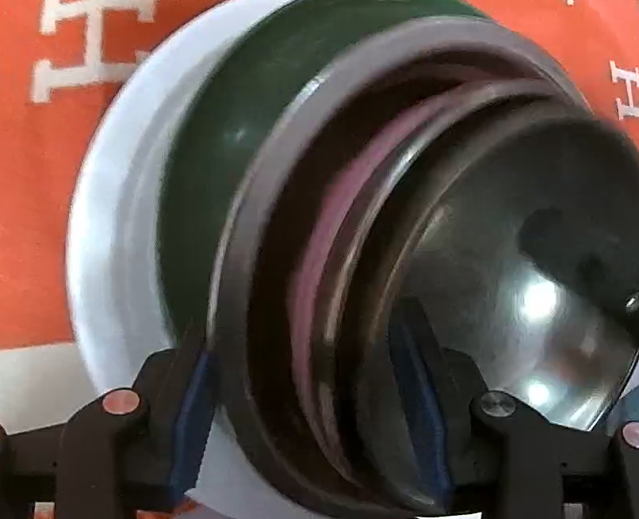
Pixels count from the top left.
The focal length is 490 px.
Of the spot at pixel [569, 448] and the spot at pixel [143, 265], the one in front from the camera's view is the spot at pixel [569, 448].
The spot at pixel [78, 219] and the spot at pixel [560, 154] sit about 0.147 m from each other.
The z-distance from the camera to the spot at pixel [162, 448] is 0.076 m.
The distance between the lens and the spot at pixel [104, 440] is 0.071 m.
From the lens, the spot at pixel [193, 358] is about 0.095 m away.
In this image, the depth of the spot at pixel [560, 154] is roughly 0.125 m.
